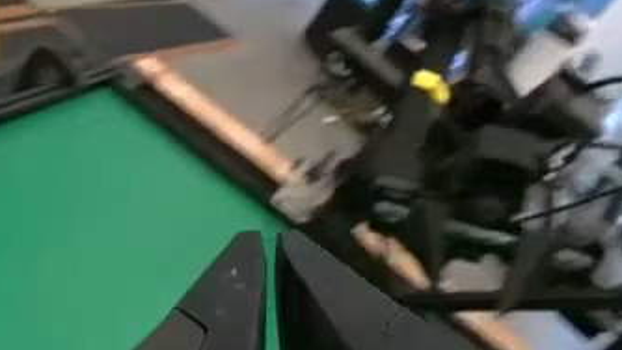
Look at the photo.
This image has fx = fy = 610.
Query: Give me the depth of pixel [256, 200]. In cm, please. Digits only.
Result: 80.5
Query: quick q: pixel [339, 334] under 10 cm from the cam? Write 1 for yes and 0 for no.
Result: 1
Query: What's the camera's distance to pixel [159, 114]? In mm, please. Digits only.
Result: 805
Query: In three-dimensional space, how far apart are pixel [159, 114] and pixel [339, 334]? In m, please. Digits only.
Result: 0.768
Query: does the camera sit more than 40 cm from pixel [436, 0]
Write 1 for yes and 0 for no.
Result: 1
